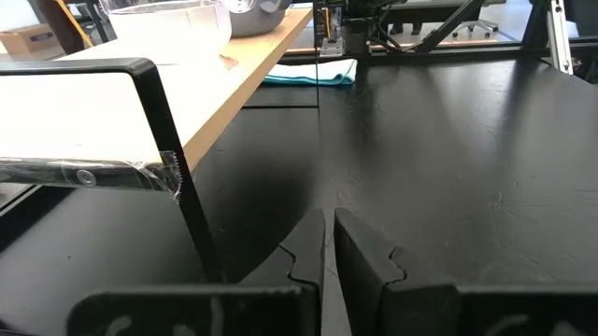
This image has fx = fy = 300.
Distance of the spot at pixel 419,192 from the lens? About 317 mm from the camera.
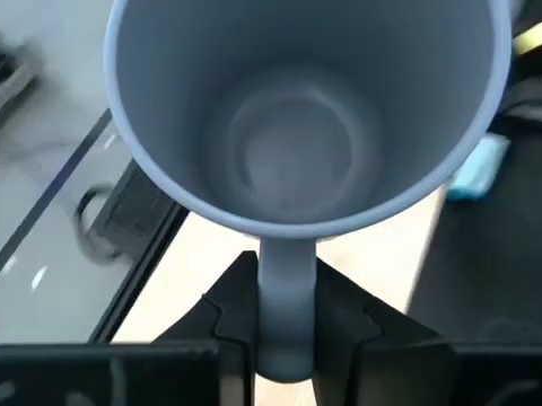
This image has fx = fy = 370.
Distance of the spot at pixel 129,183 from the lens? About 880 mm from the camera.
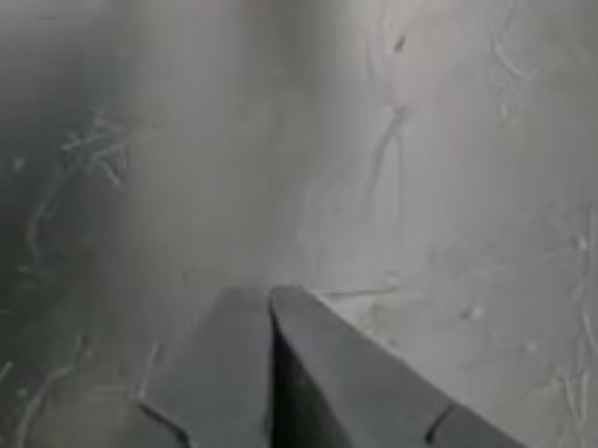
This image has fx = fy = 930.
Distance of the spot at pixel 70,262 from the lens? About 248 mm from the camera.
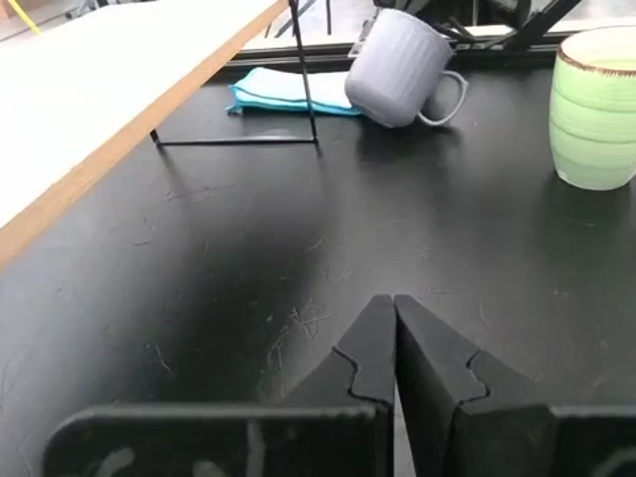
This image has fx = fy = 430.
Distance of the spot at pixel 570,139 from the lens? About 318 mm from the camera.
